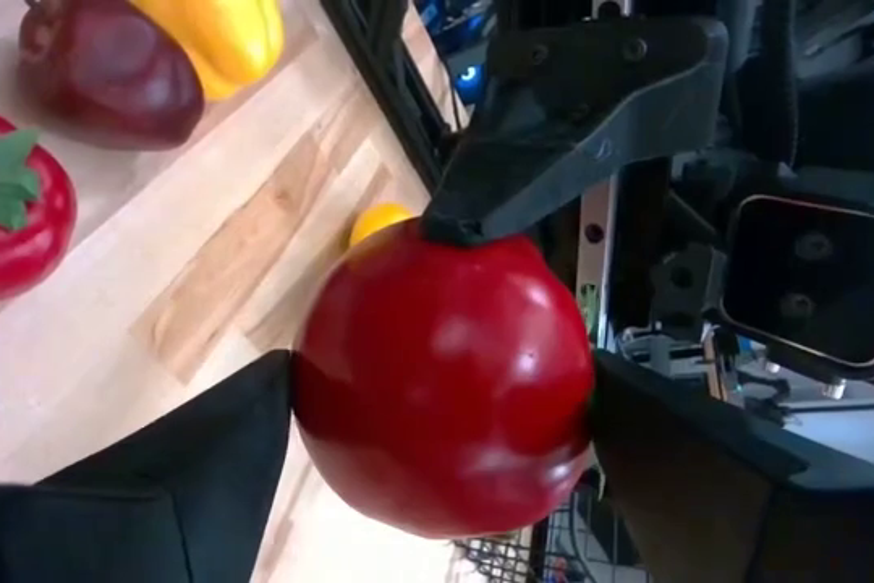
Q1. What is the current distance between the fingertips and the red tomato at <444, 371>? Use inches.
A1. 1in

